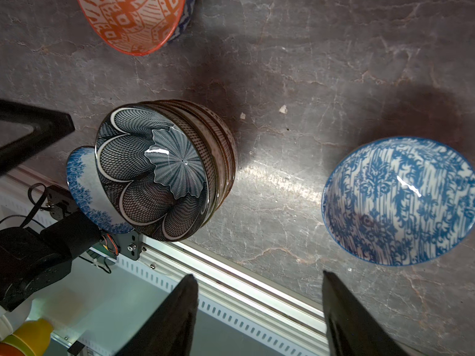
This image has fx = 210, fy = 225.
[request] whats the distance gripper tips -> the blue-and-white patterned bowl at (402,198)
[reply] Approx. 195 mm
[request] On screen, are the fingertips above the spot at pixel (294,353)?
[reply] Yes
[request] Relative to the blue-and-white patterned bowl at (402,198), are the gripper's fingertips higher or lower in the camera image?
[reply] Lower
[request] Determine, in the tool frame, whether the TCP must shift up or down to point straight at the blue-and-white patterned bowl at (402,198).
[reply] Down
